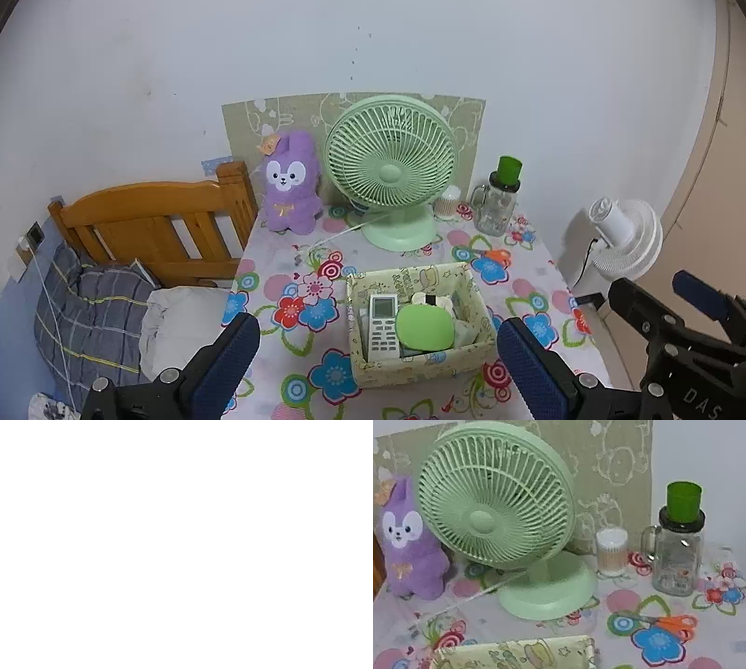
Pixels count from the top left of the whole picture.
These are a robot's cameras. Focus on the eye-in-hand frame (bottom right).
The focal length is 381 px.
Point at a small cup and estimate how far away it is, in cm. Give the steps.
Pixel: (611, 552)
Opposite edges: (611, 526), (611, 574)
Size in pixels = 574 − 526 = 48 px
Physical size ≈ 8.6 cm
Distance from the camera = focal length × physical size ÷ size in pixels = 381 × 8.6 ÷ 48 = 68.3 cm
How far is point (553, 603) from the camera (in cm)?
61.5
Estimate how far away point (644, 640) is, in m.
0.563
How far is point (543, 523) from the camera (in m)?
0.450
